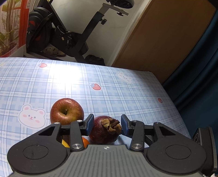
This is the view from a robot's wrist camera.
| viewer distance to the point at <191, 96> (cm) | 40.1 |
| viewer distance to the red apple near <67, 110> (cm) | 15.4 |
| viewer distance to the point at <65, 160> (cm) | 4.5 |
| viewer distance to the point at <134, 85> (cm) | 36.6 |
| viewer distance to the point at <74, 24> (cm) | 88.6 |
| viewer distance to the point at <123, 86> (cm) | 33.6 |
